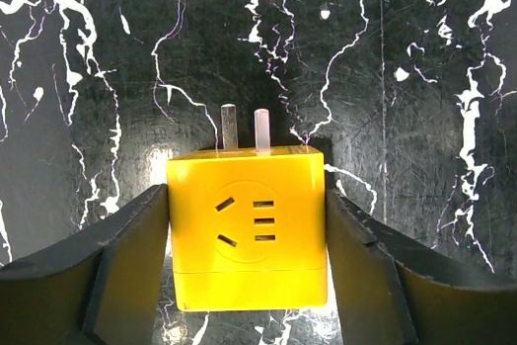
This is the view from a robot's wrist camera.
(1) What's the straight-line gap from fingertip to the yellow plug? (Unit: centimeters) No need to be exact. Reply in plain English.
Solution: The gap between the jaw tips and the yellow plug is about 1 centimetre.
